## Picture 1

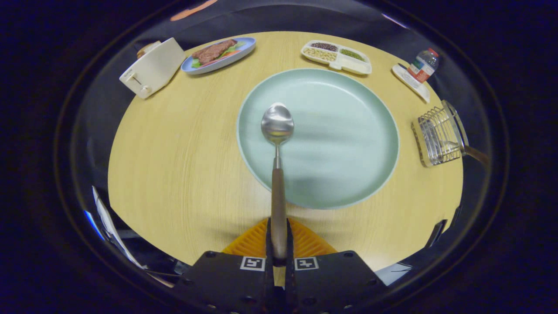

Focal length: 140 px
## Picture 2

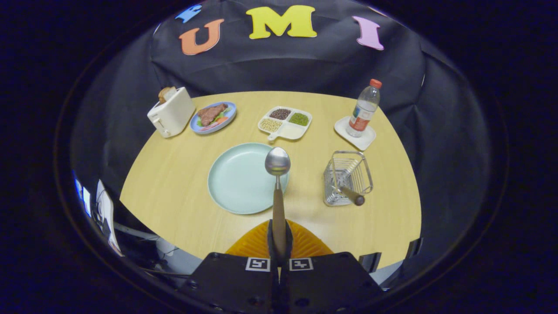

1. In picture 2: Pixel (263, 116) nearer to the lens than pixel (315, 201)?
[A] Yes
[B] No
B
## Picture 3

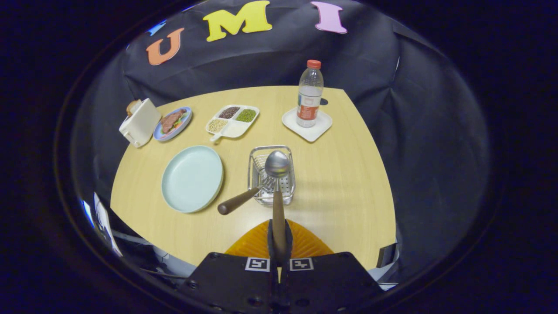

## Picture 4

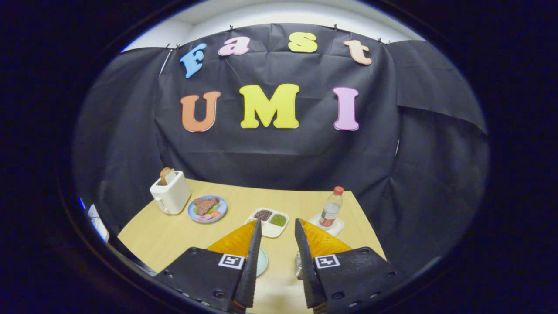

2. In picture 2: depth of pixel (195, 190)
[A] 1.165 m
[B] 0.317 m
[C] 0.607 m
B
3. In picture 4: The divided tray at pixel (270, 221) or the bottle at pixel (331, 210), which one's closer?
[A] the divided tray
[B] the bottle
B
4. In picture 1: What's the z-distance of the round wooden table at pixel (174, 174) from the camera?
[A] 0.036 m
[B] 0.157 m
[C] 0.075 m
B
